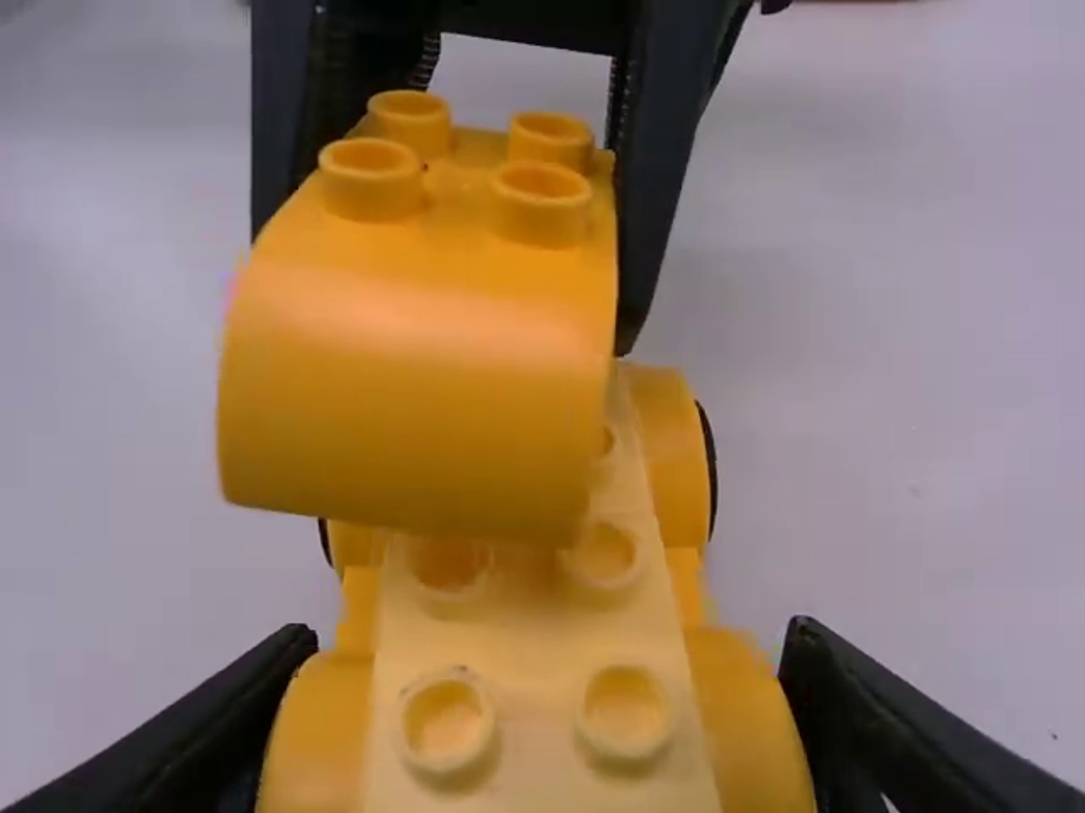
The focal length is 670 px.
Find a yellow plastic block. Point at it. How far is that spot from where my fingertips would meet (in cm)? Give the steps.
Where the fingertips would meet: pixel (549, 657), depth ~ 9.5 cm
Yellow plastic block: pixel (416, 371), depth ~ 5.4 cm
Ahead = object depth - fingertip depth = 5.4 - 9.5 = -4.1 cm
Right of the fingertips ~ -1.1 cm
Down from the fingertips ~ -3.8 cm
Distance = sqrt(ahead**2 + right**2 + down**2) = sqrt((-4.1)**2 + (-1.1)**2 + (-3.8)**2) = 5.7 cm
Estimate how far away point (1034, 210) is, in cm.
20.1
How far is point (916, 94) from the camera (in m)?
0.261
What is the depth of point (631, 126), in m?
0.070
